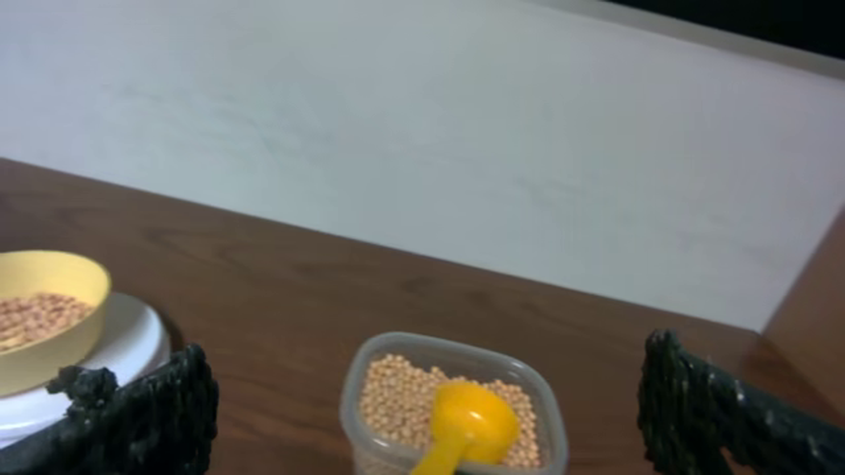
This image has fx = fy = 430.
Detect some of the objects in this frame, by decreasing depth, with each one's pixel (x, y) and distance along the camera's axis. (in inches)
1. white plate: [134, 342], 13.2 in
2. yellow bowl: [25, 273], 12.9 in
3. yellow plastic scoop: [469, 421], 12.0 in
4. clear plastic container: [374, 454], 10.5 in

